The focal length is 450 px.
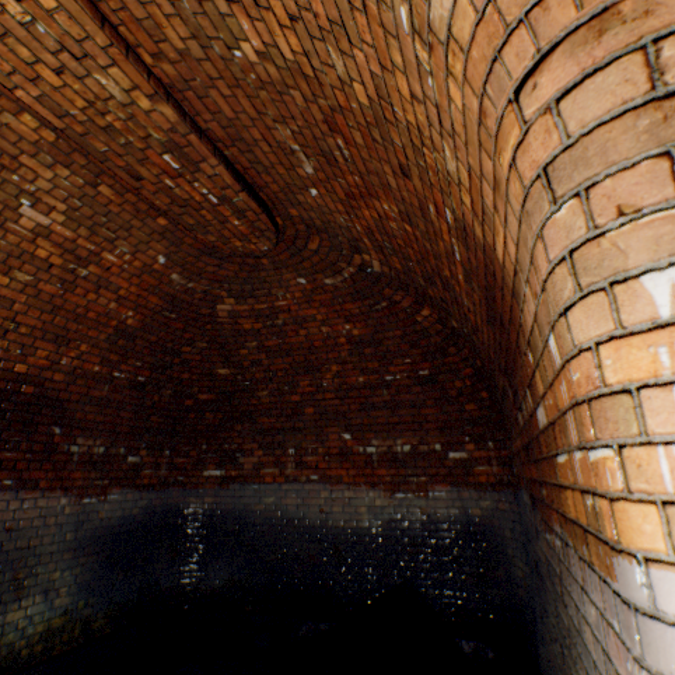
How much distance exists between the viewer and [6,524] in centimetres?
397

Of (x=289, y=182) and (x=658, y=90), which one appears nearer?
(x=658, y=90)

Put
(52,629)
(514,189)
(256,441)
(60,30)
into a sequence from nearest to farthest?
(514,189)
(60,30)
(52,629)
(256,441)

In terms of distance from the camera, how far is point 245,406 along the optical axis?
6.37 m

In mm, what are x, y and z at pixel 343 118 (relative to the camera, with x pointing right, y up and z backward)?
(24, 1133, -2407)

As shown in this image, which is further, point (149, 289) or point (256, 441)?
point (256, 441)

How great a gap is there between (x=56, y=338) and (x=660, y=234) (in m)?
4.92

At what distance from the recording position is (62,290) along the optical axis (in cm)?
417

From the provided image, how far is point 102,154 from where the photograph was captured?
10.5ft

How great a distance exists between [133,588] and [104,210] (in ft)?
15.0

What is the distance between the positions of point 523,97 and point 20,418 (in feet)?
16.1

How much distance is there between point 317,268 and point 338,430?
2.22 m

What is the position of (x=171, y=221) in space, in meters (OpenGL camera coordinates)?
(-1.59, 1.08, -4.23)

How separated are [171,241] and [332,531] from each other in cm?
403

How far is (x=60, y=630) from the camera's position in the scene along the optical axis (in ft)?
14.3

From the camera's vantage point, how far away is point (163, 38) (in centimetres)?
248

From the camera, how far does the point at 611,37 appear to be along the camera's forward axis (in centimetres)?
83

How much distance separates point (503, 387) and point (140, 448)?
4.63 metres

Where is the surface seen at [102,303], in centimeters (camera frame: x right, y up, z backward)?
(-247, 35, -459)

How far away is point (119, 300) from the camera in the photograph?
4.72 meters

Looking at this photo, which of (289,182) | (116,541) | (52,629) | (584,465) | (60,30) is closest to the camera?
(584,465)

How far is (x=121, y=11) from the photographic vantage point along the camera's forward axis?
7.72 ft

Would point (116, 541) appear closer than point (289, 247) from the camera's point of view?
No
